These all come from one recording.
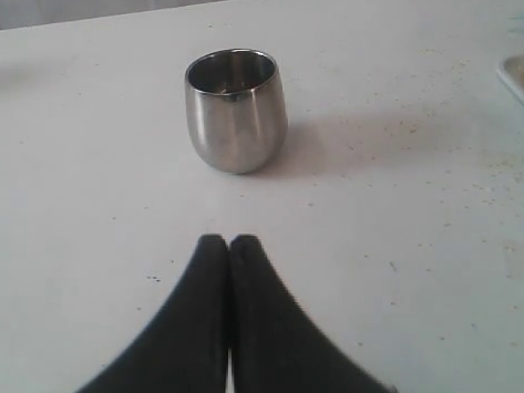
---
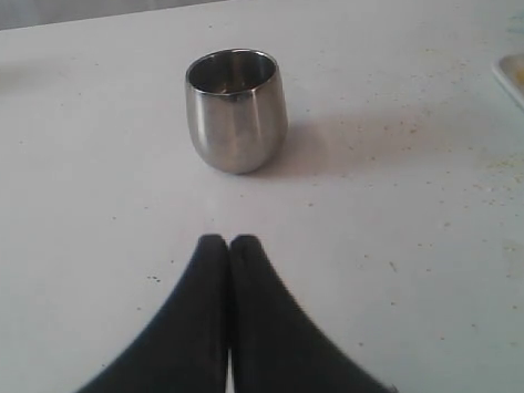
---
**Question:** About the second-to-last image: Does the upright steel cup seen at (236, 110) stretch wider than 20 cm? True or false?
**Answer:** false

